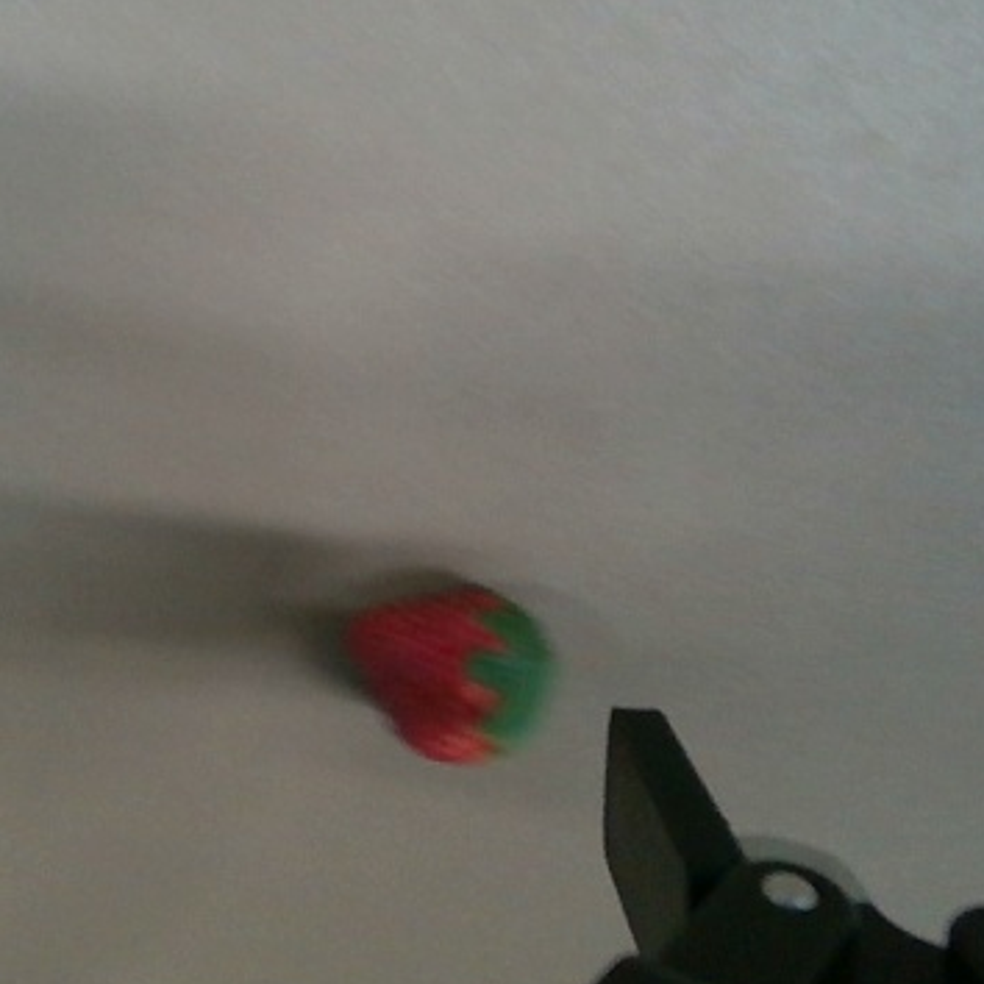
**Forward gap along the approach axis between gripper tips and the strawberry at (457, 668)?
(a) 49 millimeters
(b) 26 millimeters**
(b) 26 millimeters

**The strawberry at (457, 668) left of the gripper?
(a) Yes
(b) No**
(b) No

